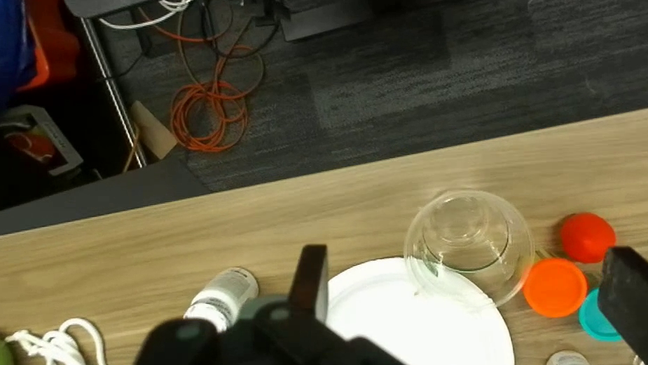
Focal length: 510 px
(1) Turned upside down by a half turn, would the image show the teal lid located at (x=602, y=335) in its right half?
Solution: No
(2) Reading the image line by line, starting at the top like a page of text, which of the orange lid located at (x=555, y=289) or the white bottle located at (x=567, y=364) comes later?
Solution: The white bottle
